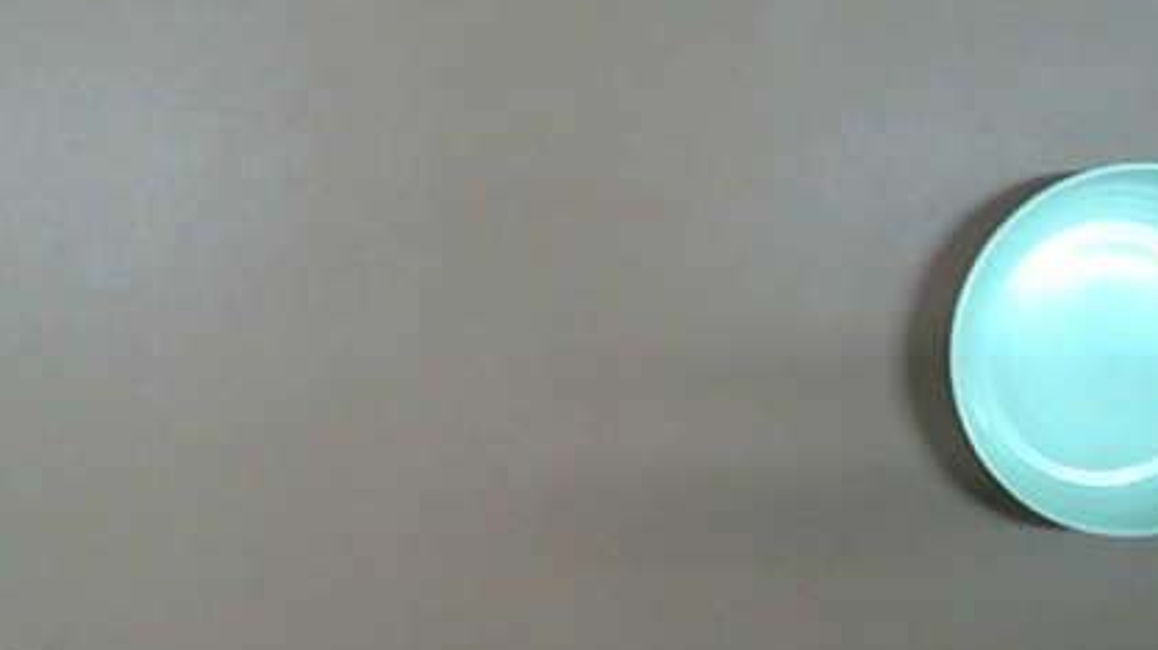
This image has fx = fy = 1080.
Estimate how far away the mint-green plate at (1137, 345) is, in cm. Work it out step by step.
Actual size ≈ 19.9 cm
Opposite edges: (1135, 165), (1135, 534)
Size in pixels = 534 - 165 = 369 px
Depth = focal length * actual size / size in pixels = 1080 * 19.9 / 369 = 58.2 cm
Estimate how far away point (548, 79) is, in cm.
57.8
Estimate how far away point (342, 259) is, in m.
0.582
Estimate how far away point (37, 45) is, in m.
0.572
